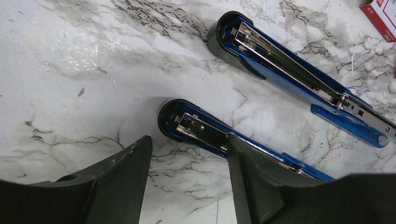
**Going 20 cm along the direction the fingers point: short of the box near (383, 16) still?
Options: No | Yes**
No

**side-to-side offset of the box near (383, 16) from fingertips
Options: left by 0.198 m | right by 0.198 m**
right by 0.198 m

